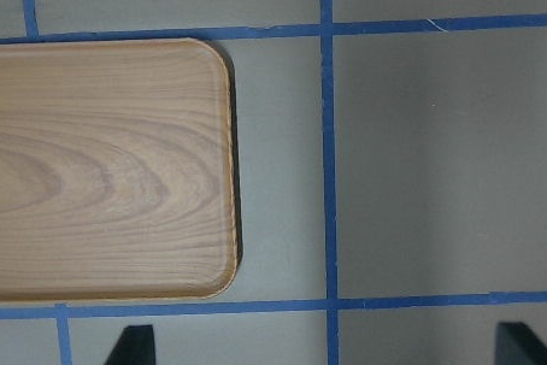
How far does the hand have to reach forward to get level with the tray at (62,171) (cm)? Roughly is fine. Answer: 32
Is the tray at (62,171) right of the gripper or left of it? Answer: left
